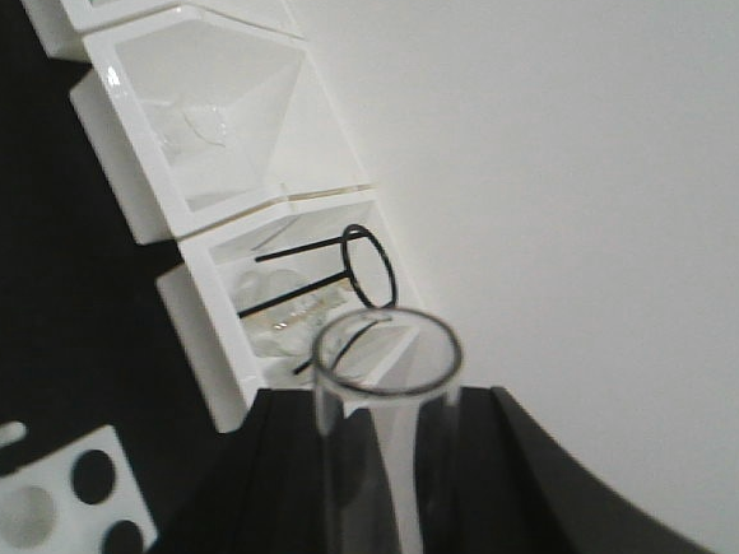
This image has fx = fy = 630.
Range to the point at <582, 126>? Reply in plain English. The camera sees the point at <582, 126> at a depth of 55.1 cm.
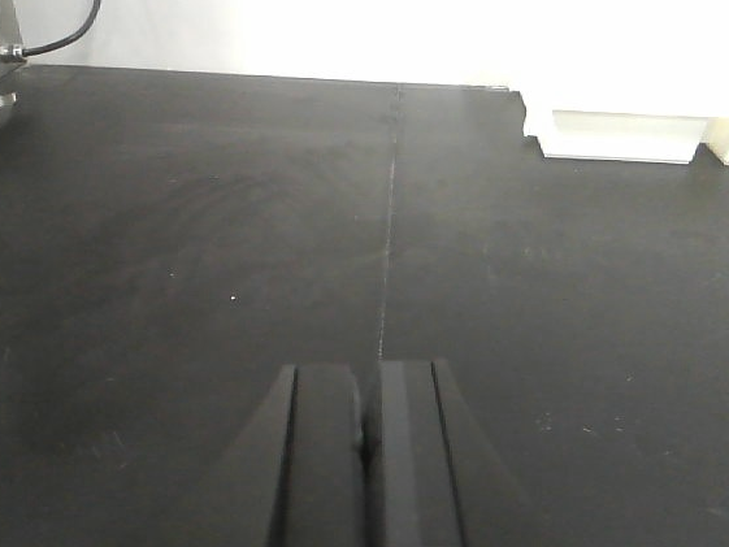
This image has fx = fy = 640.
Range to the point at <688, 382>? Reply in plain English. The camera sees the point at <688, 382> at a depth of 34.7 cm.
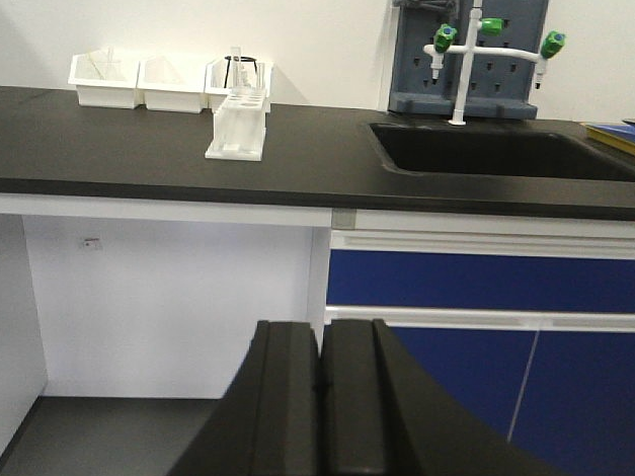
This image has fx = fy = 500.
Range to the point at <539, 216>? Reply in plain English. The camera sees the point at <539, 216> at a depth of 80.1 cm.
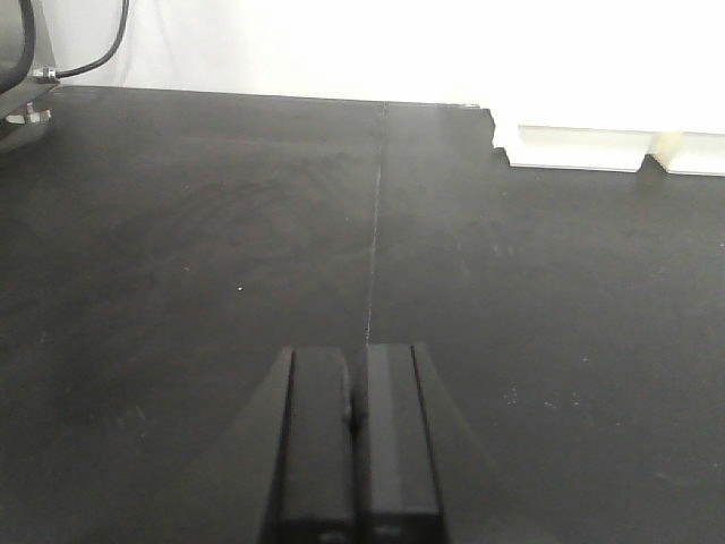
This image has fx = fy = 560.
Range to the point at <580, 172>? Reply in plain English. The camera sees the point at <580, 172> at a depth of 57.9 cm.
